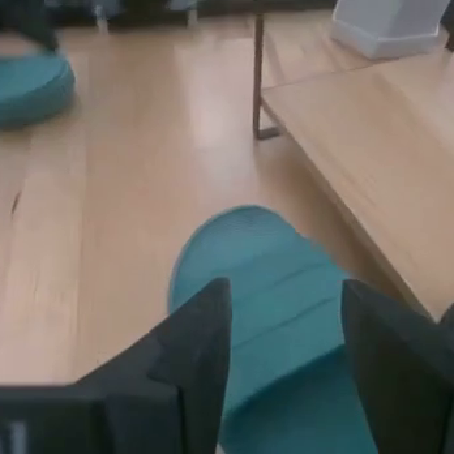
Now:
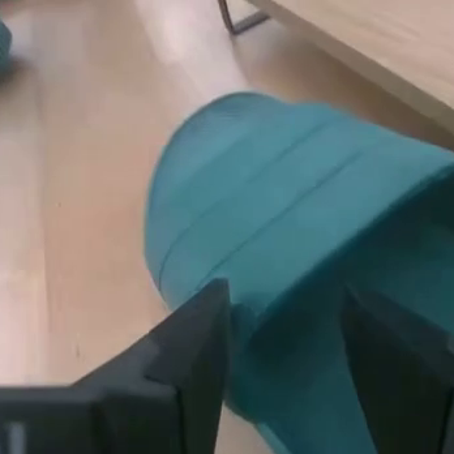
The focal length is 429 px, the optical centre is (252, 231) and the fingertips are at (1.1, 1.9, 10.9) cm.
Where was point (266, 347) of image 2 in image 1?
[242, 425]
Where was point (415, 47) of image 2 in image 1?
[382, 214]
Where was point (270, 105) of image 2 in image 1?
[281, 230]
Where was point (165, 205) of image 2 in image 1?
[184, 293]
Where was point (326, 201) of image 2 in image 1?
[307, 331]
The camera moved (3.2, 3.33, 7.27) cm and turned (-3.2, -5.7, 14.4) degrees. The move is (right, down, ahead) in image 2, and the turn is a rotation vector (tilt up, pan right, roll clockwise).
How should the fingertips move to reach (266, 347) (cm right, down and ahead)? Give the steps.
Match in image 1: (242, 425)
Lens distortion: small
With the camera's turn undone = (242, 425) rotated by (3.2, 5.7, -14.4) degrees = (329, 390)
Parallax in x = 329 − 266 = 63 px
Pixels from centre = 329 − 252 = 77 px
Depth = (focal length × move right − pixels from centre × move ahead) / parallax = (429 × 3.2 − 77 × 7.27) / 63 = (1372.8 − 559.79) / 63 = 813.01 / 63 = 12.9 cm
Right of the camera = (x − centre x) × depth / focal length = (266 − 252) × 12.9 / 429 = 0.4 cm
Down from the camera = (y − centre y) × depth / focal length = (347 − 231) × 12.9 / 429 = 3.5 cm
From the fingertips = (right, down, depth) − fingertips = (0.4, 3.5, 12.9) − (1.1, 1.9, 10.9) = (-0.7, 1.6, 2.0) cm
Between the fingers? no
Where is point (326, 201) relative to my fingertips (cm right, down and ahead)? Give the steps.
Match in image 1: (307, 331)
Lens distortion: small
With the camera's turn undone = (307, 331) rotated by (3.2, 5.7, -14.4) degrees = (370, 286)
Parallax in y = 286 − 201 = 85 px
Pixels from centre = 286 − 231 = 55 px
Depth = (focal length × move down − pixels from centre × move ahead) / parallax = (429 × 3.33 − 55 × 7.27) / 85 = (1428.57 − 399.85) / 85 = 1028.72 / 85 = 12.1 cm
Right of the camera = (x − centre x) × depth / focal length = (326 − 252) × 12.1 / 429 = 2.1 cm
Down from the camera = (y − centre y) × depth / focal length = (201 − 231) × 12.1 / 429 = -0.8 cm
From the fingertips = (right, down, depth) − fingertips = (2.1, -0.8, 12.1) − (1.1, 1.9, 10.9) = (1.0, -2.7, 1.2) cm
Between the fingers? no
